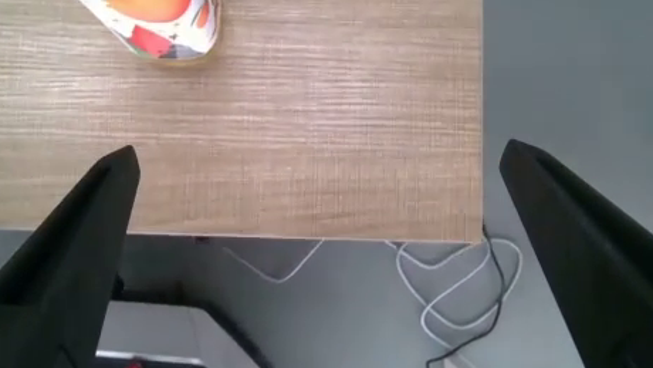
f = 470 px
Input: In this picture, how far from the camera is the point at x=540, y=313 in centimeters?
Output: Approx. 107.9 centimeters.
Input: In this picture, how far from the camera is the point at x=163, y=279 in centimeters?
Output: Approx. 101.9 centimeters.
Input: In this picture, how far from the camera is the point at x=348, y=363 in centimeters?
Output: Approx. 103.9 centimeters.
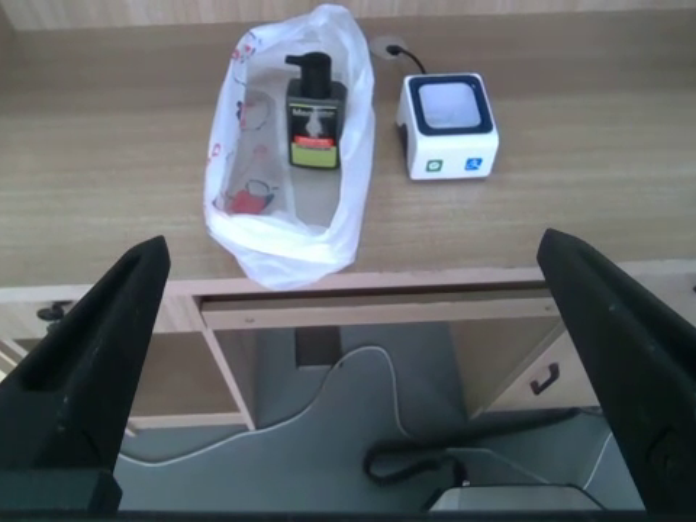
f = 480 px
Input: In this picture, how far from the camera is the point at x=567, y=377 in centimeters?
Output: Approx. 88.7 centimeters.
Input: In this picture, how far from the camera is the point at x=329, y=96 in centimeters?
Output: Approx. 49.8 centimeters.
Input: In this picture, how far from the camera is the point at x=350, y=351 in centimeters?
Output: Approx. 120.9 centimeters.
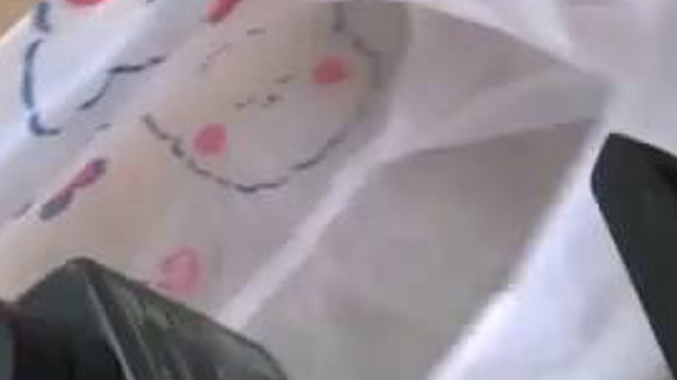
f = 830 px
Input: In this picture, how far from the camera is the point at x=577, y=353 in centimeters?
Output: Approx. 14.8 centimeters.
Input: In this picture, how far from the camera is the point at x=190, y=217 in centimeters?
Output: Approx. 28.3 centimeters.
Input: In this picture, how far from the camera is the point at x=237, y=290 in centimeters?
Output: Approx. 26.9 centimeters.
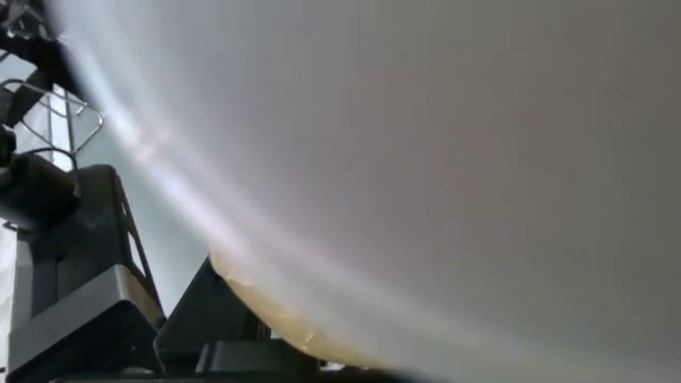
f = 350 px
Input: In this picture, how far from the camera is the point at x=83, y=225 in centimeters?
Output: Approx. 43.7 centimeters.
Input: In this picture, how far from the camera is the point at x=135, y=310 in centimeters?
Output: Approx. 36.4 centimeters.
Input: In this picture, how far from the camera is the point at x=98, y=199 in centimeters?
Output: Approx. 45.7 centimeters.
